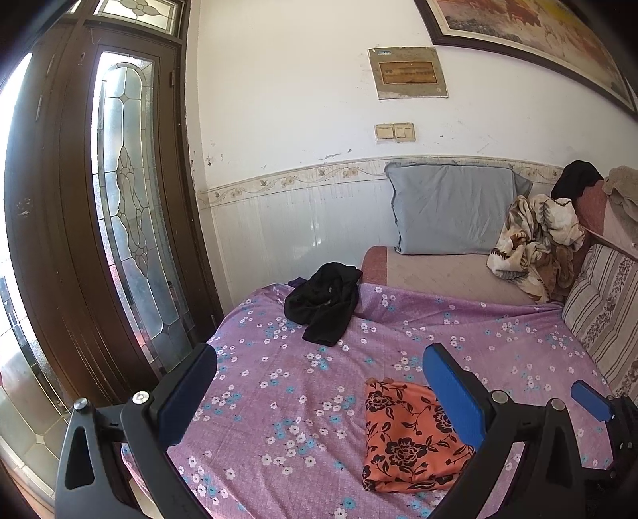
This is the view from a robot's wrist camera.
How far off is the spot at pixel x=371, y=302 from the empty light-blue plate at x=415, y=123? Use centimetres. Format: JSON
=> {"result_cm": null}
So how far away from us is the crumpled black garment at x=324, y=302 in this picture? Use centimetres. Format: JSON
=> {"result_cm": 90.3}
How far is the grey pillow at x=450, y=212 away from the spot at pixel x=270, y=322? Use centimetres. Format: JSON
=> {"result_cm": 81.8}
